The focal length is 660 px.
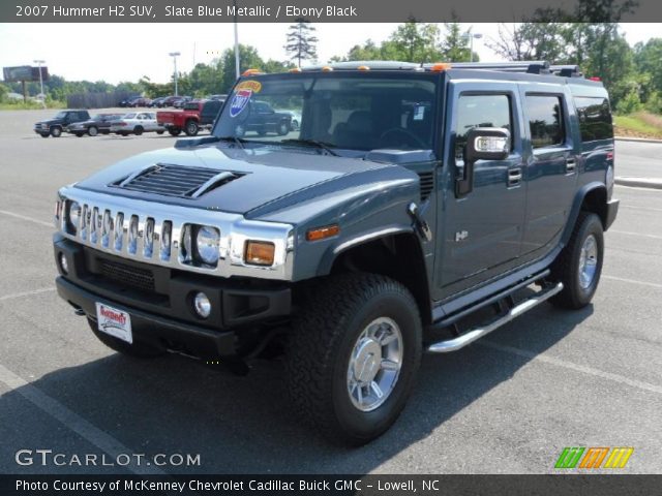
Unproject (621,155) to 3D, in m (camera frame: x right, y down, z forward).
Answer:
(10.65, -3.40, 24.17)

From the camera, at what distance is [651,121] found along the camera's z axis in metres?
43.0

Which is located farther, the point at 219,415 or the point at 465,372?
the point at 465,372

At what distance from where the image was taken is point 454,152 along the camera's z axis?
155 inches

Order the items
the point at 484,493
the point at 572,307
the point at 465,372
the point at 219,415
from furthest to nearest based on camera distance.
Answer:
the point at 572,307 > the point at 465,372 > the point at 219,415 > the point at 484,493

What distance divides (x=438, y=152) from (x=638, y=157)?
2247 cm

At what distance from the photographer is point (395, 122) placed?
4.06 meters

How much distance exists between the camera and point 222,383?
4.18 m

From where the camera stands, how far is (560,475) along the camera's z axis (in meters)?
3.22

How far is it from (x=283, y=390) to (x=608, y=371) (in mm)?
2458

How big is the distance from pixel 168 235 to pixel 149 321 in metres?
0.43

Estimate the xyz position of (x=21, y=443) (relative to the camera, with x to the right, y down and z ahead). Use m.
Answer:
(-1.60, 1.01, 3.41)

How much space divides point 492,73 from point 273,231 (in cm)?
234

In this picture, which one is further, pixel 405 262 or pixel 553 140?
pixel 553 140

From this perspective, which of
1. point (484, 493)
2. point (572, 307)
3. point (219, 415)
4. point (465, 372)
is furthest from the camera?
point (572, 307)

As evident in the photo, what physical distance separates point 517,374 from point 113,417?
102 inches

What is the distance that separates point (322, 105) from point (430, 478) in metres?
2.43

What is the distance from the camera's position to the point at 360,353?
3.38 m

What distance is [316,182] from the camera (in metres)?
3.31

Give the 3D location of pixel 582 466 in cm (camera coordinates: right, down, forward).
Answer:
(127, 110, 332)

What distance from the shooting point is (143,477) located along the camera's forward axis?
3.14 m

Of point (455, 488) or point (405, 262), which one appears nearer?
point (455, 488)

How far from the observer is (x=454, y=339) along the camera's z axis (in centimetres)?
391
